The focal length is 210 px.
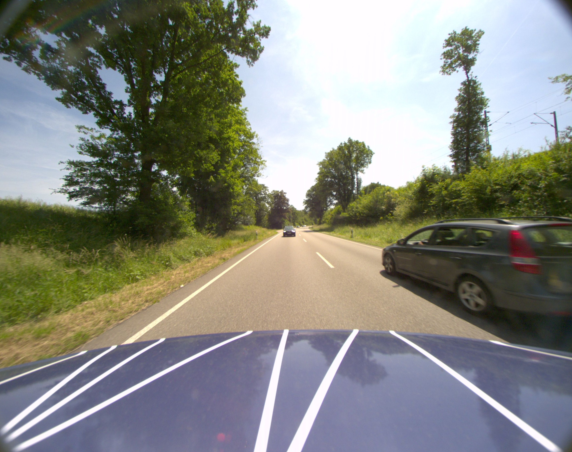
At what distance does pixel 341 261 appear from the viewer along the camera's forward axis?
9141 mm

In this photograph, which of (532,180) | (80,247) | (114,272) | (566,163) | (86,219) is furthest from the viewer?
(86,219)

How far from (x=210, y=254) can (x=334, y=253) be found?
7.06 meters

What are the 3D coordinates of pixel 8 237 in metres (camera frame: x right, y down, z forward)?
(-8.70, 0.35, 6.51)

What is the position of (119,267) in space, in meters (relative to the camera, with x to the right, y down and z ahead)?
(-5.66, 1.41, 7.03)

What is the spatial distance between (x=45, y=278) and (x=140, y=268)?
2.58 meters

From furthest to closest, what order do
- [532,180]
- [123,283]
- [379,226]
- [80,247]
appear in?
[379,226]
[532,180]
[80,247]
[123,283]

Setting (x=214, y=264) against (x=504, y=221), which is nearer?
(x=214, y=264)

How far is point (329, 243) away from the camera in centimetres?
1746

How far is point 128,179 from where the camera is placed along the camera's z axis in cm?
1257

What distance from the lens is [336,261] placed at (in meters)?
9.20

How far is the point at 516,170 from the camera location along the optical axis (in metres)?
12.7

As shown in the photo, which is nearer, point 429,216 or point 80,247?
point 80,247

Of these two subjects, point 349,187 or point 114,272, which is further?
point 349,187

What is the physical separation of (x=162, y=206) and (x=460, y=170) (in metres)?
33.5

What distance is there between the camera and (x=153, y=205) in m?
11.5

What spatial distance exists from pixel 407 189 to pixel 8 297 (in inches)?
1418

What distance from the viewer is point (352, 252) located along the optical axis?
1179 centimetres

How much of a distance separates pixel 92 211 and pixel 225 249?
10.6m

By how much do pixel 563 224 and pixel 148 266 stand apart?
648 inches

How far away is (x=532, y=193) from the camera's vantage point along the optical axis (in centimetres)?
1074

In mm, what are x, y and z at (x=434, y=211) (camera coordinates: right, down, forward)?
(13003, -1254, 17906)

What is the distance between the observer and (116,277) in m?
6.24
